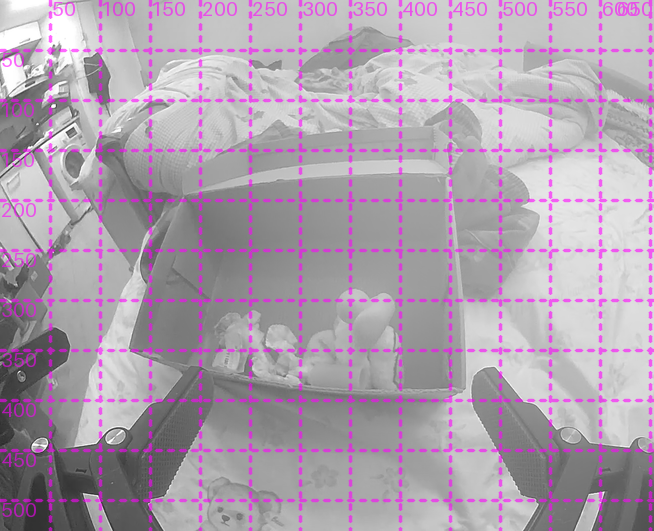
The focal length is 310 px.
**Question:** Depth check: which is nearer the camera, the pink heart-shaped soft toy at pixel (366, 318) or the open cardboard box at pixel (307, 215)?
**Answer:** pink heart-shaped soft toy

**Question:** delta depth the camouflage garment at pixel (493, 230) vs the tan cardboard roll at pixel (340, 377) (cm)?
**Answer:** 7.6

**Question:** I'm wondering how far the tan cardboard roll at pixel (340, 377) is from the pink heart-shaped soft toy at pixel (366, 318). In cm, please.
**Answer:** 6.2

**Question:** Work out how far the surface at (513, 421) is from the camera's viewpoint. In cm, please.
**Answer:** 6.8

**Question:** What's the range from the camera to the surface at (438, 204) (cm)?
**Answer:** 28.8

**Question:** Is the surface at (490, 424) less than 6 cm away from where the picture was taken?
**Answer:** No

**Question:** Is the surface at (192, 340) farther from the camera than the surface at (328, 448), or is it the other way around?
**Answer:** surface at (192, 340)

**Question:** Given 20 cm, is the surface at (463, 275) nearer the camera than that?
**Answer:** No

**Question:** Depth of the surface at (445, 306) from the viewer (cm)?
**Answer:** 26.3

